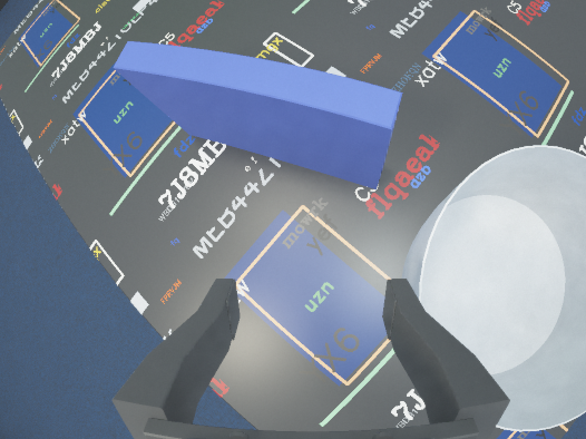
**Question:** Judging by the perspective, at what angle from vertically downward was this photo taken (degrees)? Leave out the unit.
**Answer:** 13

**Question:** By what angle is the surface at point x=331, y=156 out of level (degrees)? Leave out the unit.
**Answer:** 90

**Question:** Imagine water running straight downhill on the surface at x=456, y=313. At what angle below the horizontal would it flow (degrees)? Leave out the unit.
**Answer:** 0

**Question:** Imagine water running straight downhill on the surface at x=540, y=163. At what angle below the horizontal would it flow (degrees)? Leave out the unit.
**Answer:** 89

